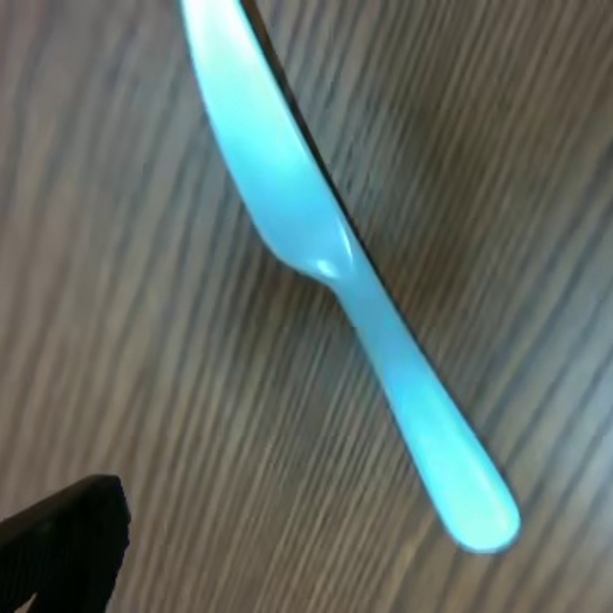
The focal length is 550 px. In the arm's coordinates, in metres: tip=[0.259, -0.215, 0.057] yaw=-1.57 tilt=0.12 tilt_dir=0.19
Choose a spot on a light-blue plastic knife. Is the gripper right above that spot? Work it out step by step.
Light-blue plastic knife: at (394, 366)
Going straight down, the gripper lands at: (386, 354)
Gap right in the image ≈ 0.002 m
Gap up in the image ≈ -0.003 m
Image right, in the arm's axes = (cos(yaw), sin(yaw)) = (cos(-1.57), sin(-1.57)) = (0.001, -1.000)
Image up, in the arm's axes = (-sin(yaw), cos(yaw)) = (1.000, 0.001)
Move = gap right * image right + gap up * image up = 0.002 * (0.001, -1.000) + (-0.003) * (1.000, 0.001) = (-0.003, -0.002) m
Target = tip + move = (0.259, -0.215) + (-0.003, -0.002) = (0.256, -0.217) m
Distance to move = sqrt((-0.003)^2 + (-0.002)^2) = 0.004 m
Lined up (within 0.02 m)? 0.004 < 0.02, so yes
